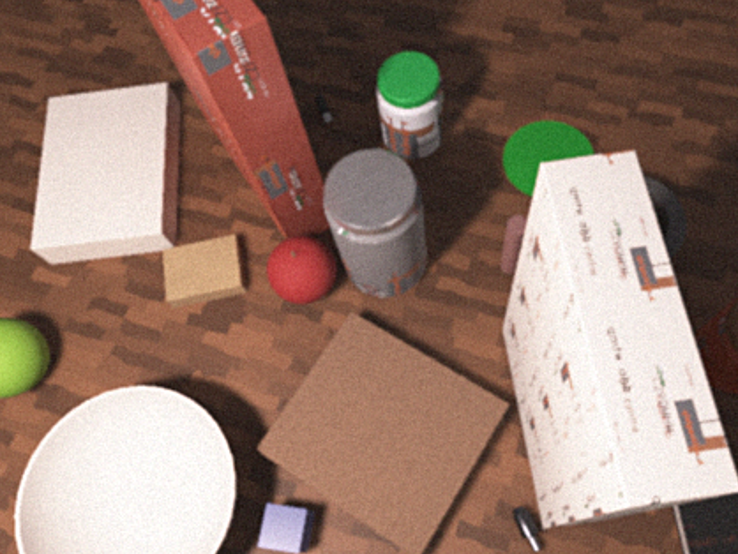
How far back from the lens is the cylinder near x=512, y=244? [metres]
0.613m
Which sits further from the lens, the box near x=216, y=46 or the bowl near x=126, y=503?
The bowl
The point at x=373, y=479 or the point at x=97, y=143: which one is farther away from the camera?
The point at x=97, y=143
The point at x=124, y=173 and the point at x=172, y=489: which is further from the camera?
The point at x=124, y=173
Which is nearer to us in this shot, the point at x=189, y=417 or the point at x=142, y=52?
The point at x=189, y=417
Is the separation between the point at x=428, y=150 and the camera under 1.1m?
Yes
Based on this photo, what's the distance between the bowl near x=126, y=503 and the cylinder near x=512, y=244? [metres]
0.447m
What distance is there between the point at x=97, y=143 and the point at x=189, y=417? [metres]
0.344m
